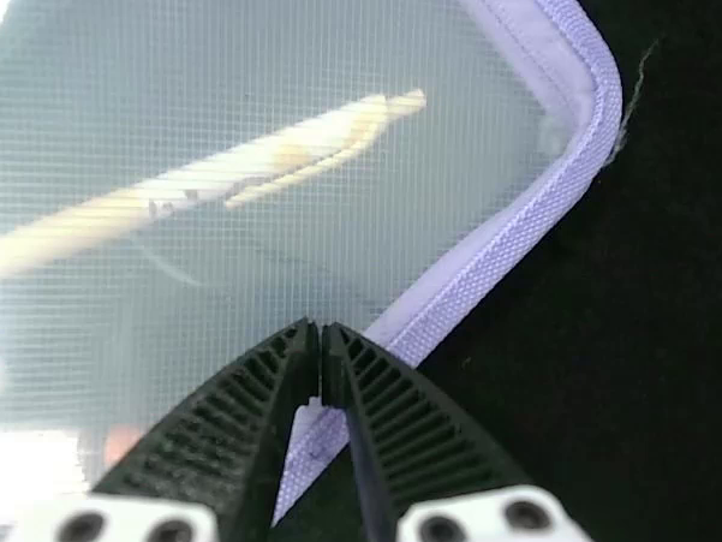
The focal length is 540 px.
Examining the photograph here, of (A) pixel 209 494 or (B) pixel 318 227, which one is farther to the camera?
(B) pixel 318 227

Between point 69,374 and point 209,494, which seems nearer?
point 209,494

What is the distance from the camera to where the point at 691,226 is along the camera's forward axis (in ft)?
0.600

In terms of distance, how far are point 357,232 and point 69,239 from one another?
0.275 ft

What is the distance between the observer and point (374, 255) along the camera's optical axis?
17.5 cm

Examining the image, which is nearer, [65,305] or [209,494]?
[209,494]

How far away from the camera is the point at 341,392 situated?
0.403 feet

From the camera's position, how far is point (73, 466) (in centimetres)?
15.8

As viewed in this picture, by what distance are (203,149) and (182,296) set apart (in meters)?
0.044

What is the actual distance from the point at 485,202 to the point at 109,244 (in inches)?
4.59

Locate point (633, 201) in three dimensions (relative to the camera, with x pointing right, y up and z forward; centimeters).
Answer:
(9.0, 2.3, 18.2)

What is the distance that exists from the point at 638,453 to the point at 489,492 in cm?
12.8

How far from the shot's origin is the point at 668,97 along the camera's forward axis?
0.587 feet

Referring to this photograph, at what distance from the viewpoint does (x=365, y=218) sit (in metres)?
0.174

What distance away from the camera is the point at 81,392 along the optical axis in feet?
0.516

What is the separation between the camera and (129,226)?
0.157 m

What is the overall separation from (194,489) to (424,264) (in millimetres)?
110

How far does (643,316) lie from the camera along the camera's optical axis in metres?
0.185

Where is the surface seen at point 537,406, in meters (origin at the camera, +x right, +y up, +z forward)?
(0.059, -0.045, 0.183)

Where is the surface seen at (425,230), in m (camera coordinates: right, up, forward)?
(0.021, 0.013, 0.178)

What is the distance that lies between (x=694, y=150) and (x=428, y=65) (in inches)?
3.63
